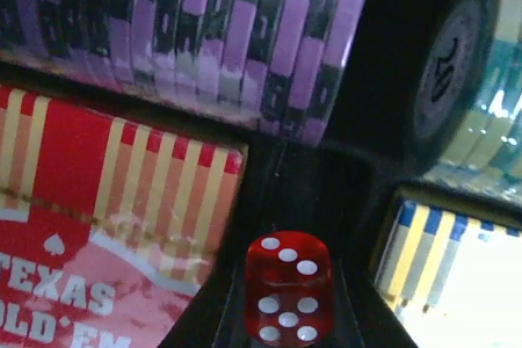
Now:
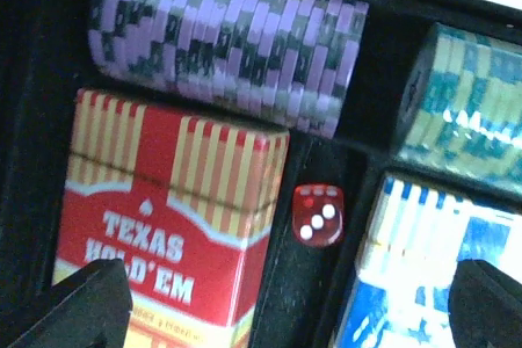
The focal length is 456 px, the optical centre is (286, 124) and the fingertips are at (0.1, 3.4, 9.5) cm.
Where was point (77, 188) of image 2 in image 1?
out of view
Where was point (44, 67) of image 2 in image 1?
out of view
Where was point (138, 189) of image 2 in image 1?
[40, 219]
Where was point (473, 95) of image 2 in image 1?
out of view
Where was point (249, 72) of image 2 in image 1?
[171, 42]
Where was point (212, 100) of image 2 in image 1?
[117, 86]
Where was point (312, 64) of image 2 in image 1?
[281, 28]
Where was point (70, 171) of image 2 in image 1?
out of view
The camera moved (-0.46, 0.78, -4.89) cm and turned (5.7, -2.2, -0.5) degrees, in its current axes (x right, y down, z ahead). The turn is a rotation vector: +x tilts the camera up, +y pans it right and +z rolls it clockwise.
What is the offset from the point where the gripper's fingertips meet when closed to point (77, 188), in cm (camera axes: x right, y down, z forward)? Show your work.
Match in image 1: out of view, so can't triangulate
Estimated depth ~ 14.2 cm
Right of the camera = (x - centre x) * depth / focal length = (77 - 286) * 14.2 / 456 = -6.5 cm
Down from the camera = (y - centre y) * depth / focal length = (188 - 124) * 14.2 / 456 = 2.0 cm
Offset = (right, down, depth) - fingertips = (-6.5, 2.0, 14.2) - (0.1, 3.4, 9.5) = (-6.6, -1.4, 4.7) cm
Between the fingers? no
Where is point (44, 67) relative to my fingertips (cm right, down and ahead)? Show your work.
Match in image 1: out of view, so can't triangulate
Estimated depth ~ 13.0 cm
Right of the camera = (x - centre x) * depth / focal length = (44 - 286) * 13.0 / 456 = -6.9 cm
Down from the camera = (y - centre y) * depth / focal length = (67 - 124) * 13.0 / 456 = -1.6 cm
Offset = (right, down, depth) - fingertips = (-6.9, -1.6, 13.0) - (0.1, 3.4, 9.5) = (-7.0, -5.0, 3.5) cm
Between the fingers? no
